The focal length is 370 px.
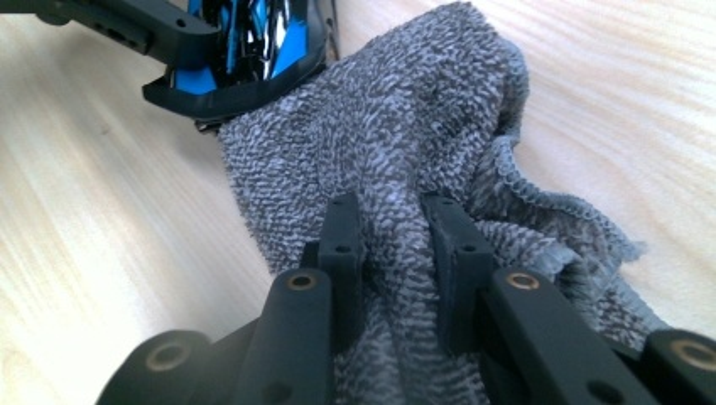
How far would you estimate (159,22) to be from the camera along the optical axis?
4.58 inches

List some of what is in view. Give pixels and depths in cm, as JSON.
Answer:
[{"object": "grey terry cloth", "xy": [406, 134], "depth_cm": 8.8}]

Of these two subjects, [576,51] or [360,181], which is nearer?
[360,181]

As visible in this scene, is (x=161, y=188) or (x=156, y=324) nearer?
(x=156, y=324)

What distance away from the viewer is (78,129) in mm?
179

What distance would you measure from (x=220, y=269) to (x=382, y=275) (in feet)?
0.26

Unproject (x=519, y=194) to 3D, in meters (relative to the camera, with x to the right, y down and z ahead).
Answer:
(0.039, -0.002, 0.088)

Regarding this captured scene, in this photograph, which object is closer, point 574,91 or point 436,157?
point 436,157

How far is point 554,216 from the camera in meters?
0.09

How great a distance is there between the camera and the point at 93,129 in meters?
0.18

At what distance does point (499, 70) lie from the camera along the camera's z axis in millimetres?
89

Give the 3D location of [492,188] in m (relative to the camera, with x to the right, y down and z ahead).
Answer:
(0.033, -0.003, 0.090)

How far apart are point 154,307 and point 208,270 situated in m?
0.02

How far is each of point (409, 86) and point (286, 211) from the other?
0.151 ft

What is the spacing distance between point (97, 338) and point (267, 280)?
0.225 ft

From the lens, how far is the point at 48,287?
0.15 meters

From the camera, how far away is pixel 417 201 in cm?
8.7

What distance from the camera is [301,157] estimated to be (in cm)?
10.4
